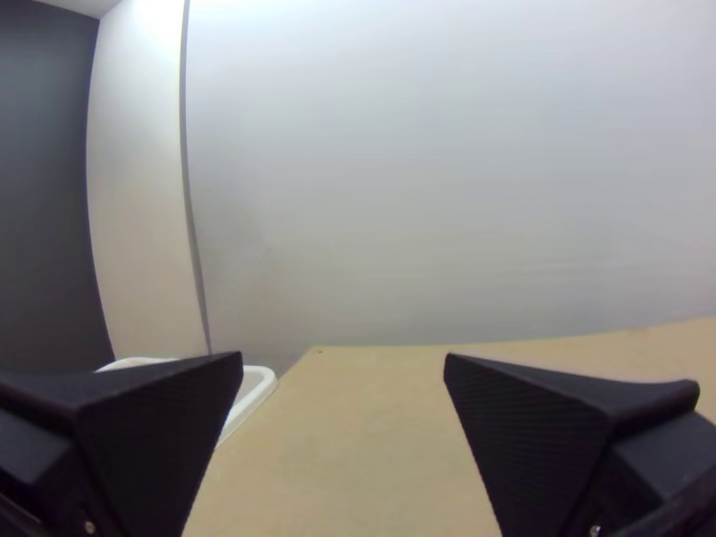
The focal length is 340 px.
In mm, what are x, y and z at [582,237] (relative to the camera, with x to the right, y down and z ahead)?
(446, -64, 576)

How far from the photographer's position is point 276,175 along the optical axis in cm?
69.8

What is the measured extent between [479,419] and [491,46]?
2.315 ft

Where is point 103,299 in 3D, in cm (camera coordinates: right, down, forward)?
(-85.7, 10.3, 92.7)

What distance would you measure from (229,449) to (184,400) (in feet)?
0.883

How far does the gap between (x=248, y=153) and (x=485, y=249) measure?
539 millimetres

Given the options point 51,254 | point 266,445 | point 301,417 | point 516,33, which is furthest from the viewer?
point 51,254

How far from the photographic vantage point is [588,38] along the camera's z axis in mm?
475

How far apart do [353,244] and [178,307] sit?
52.0 cm

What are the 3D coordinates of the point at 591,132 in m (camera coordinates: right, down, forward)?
(0.466, -0.270, 0.528)

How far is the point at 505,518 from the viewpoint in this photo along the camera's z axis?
0.216 feet

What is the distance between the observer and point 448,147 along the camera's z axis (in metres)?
0.608

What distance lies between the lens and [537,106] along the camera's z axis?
0.548 meters

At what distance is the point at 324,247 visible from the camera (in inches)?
27.74

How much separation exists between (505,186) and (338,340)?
0.473m

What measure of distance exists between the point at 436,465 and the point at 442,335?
1.451 feet

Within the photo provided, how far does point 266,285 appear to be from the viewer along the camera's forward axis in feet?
2.486

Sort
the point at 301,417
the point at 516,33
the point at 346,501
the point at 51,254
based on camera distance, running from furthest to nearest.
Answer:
the point at 51,254
the point at 516,33
the point at 301,417
the point at 346,501

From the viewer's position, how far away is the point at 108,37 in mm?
719

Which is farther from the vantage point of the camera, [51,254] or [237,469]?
[51,254]

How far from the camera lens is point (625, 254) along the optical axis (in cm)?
55.2

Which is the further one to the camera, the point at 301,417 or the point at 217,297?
the point at 217,297

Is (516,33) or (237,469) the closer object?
(237,469)
